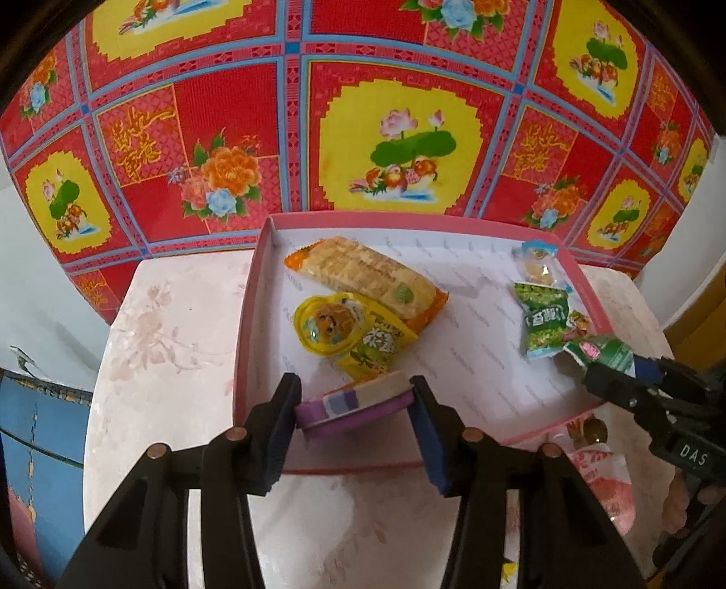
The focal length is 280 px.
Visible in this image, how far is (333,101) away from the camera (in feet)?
0.44

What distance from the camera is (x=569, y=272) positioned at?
211 millimetres

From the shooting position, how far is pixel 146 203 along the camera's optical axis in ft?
0.53

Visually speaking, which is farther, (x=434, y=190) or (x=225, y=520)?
(x=434, y=190)

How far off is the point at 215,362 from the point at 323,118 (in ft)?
0.55

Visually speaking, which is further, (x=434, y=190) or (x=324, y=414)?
(x=434, y=190)

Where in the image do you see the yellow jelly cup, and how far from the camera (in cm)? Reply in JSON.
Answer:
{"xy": [334, 324], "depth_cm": 15.4}

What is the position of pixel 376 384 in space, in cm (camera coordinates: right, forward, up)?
(1.0, 10.9, -3.1)

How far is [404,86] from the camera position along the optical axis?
127 millimetres

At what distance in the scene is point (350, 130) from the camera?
0.15m

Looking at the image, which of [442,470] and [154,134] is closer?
[442,470]

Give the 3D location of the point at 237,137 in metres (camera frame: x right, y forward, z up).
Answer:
(-0.073, 0.142, 0.109)

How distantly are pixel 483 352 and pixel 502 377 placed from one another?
0.02 meters

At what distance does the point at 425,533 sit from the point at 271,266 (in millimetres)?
200

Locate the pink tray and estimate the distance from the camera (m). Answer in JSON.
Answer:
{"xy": [247, 316], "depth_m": 0.147}

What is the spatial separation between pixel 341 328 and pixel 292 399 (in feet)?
0.19

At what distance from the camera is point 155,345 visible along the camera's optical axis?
156 millimetres

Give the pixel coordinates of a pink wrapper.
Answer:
[600,480]

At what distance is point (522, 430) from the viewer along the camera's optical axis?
0.14 meters

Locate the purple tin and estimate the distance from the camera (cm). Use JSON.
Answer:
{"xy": [358, 401], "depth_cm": 10.4}

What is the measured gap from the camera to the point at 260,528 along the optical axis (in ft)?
0.34
